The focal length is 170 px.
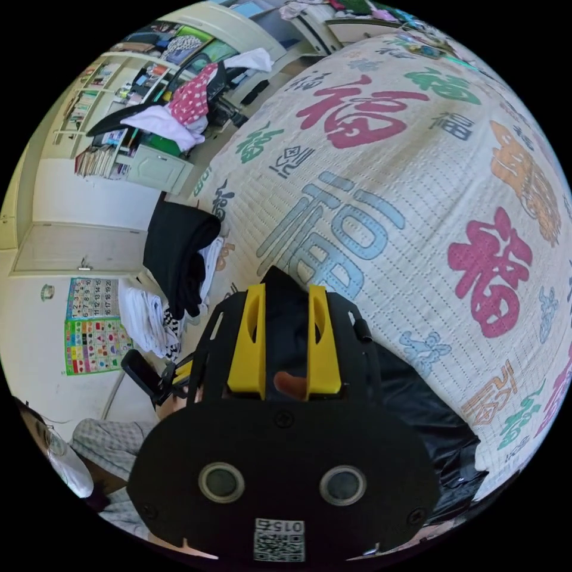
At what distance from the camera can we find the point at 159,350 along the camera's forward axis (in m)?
0.34

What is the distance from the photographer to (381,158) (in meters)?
0.14

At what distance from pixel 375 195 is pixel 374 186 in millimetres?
11

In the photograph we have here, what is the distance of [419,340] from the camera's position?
0.411ft

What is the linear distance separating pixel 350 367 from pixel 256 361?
0.133 ft

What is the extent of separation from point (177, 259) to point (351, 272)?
0.25 metres

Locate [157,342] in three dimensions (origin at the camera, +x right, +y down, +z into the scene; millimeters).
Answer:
(-319, 128, 330)

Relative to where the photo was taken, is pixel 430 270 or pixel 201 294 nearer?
pixel 430 270

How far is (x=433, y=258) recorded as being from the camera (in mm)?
118

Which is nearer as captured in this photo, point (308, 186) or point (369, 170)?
point (369, 170)

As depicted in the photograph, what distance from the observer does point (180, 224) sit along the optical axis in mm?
239

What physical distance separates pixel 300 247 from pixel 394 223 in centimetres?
10.5

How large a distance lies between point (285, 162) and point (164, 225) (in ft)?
0.88

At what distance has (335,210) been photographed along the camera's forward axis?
0.17 metres

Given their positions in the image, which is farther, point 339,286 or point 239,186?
point 239,186

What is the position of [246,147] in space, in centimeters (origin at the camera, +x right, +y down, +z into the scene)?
(-7.9, -29.2, 26.2)

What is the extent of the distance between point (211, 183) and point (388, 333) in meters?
0.43

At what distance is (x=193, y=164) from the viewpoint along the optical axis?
1.36 metres

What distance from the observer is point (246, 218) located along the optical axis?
0.24 m

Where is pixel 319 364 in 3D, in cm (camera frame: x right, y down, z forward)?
(1.4, 3.2, 6.7)

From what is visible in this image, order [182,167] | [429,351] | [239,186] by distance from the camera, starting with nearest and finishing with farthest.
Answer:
[429,351]
[239,186]
[182,167]

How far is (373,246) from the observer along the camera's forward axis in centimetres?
14.7

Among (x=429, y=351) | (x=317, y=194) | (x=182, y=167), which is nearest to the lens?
(x=429, y=351)
